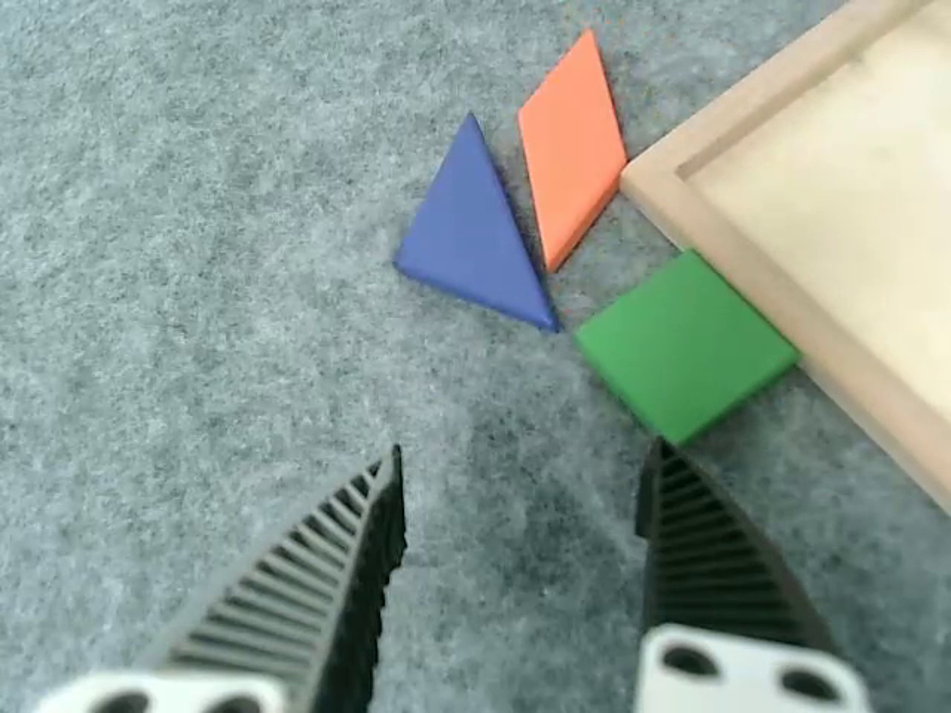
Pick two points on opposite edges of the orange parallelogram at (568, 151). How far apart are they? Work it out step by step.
Real size ≈ 2.6 cm
Opposite edges: (525, 159), (624, 141)
Apparent size = √((624 − 525)² + (159 − 141)²) = 101 px
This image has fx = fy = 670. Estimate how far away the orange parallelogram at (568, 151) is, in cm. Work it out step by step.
Distance from the camera = focal length × real size / apparent size = 670 × 2.6 / 101 = 17.2 cm
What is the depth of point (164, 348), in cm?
19.0
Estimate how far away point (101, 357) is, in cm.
19.2
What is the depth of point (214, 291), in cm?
19.4
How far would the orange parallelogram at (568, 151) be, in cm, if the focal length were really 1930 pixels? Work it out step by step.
Distance from the camera = focal length × real size / apparent size = 1930 × 2.6 / 101 = 49.7 cm
